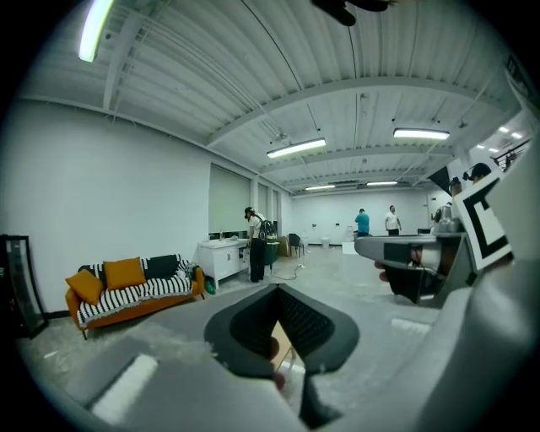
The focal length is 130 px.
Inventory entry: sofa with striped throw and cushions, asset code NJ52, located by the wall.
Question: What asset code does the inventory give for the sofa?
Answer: The sofa's asset code is NJ52.

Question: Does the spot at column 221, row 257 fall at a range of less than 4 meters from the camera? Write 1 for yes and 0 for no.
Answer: 1

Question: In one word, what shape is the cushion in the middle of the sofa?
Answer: Square

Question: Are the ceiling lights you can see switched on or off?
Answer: Switched on

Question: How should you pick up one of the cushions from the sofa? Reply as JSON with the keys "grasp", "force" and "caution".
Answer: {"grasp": "pinch an edge or corner between the jaws", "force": "gentle but firm", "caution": "avoid catching the striped throw underneath"}

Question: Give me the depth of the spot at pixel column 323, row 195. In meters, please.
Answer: 5.17 meters

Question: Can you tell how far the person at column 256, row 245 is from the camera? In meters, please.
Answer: 2.24 meters

